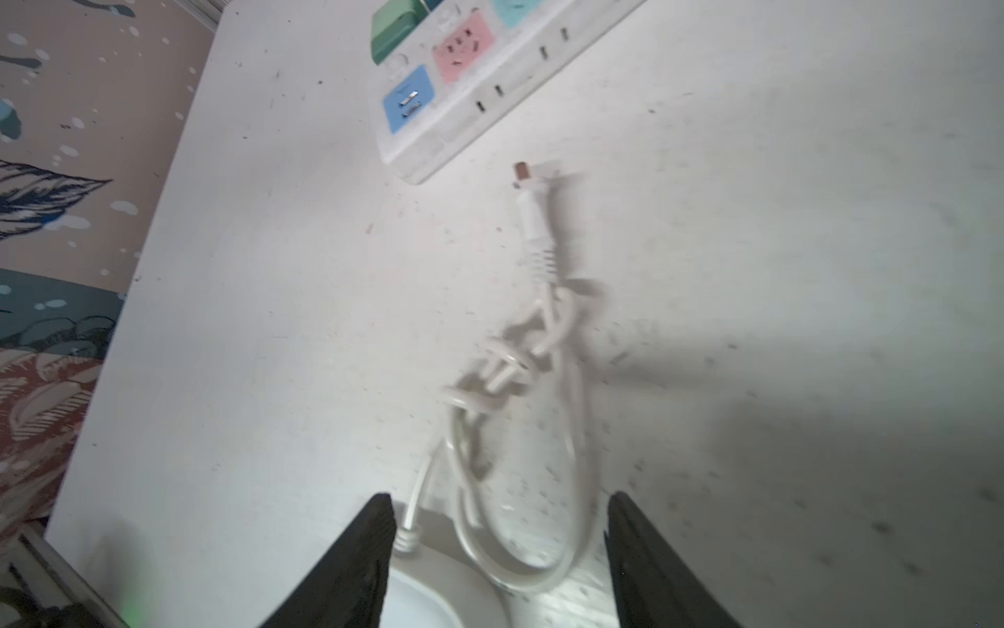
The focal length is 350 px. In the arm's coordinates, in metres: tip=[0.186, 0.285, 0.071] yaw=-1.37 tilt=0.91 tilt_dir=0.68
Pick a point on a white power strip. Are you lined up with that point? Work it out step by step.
White power strip: pixel (486, 48)
Going straight down, the gripper lands at: (571, 481)
Gap right in the image ≈ -0.023 m
Gap up in the image ≈ 0.203 m
Image right, in the arm's axes = (cos(yaw), sin(yaw)) = (cos(-1.37), sin(-1.37)) = (0.199, -0.980)
Image up, in the arm's axes = (-sin(yaw), cos(yaw)) = (0.980, 0.199)
Move = gap right × image right + gap up × image up = -0.023 × (0.199, -0.980) + 0.203 × (0.980, 0.199) = (0.194, 0.063) m
New position = tip + move = (0.186, 0.285) + (0.194, 0.063) = (0.380, 0.348) m
Length of the move = √(0.194² + 0.063²) = 0.204 m
Lined up (within 0.02 m)? 0.204 ≥ 0.02, so no
